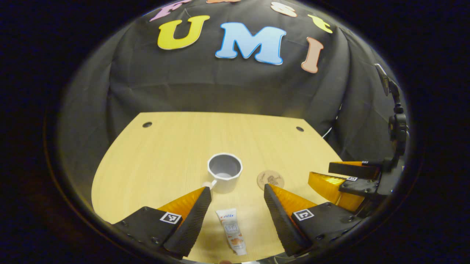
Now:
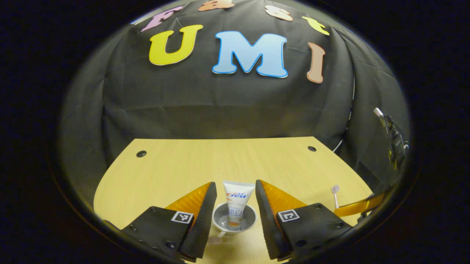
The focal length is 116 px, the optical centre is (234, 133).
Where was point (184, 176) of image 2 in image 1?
[186, 138]
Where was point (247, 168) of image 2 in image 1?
[242, 135]
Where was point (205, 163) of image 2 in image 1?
[205, 129]
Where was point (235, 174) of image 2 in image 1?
[232, 138]
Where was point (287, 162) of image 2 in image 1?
[277, 134]
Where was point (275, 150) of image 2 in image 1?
[266, 125]
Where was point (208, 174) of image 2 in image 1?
[207, 137]
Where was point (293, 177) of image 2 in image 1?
[283, 145]
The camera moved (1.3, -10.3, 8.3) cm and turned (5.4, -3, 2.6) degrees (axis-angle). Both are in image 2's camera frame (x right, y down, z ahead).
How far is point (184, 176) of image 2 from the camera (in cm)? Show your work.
In image 1: (186, 138)
Lens distortion: too large to triangulate
Depth by eye ≈ 36.8 cm
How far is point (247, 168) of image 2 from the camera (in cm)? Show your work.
In image 1: (242, 135)
Lens distortion: too large to triangulate
Depth by eye ≈ 44.7 cm
